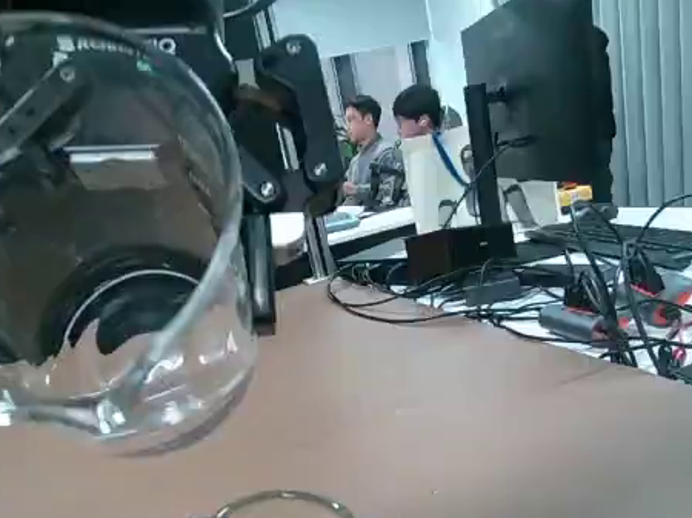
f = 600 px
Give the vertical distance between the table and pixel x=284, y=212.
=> 9.4 inches.
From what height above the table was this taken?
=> 10.1 inches.
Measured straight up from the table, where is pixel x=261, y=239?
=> 9.1 inches.
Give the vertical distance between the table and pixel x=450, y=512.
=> 0.0 inches.
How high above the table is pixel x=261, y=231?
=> 9.2 inches.
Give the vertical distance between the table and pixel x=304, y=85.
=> 11.3 inches.
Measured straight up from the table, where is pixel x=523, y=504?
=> 0.0 inches.
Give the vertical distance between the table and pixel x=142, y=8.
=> 12.8 inches.
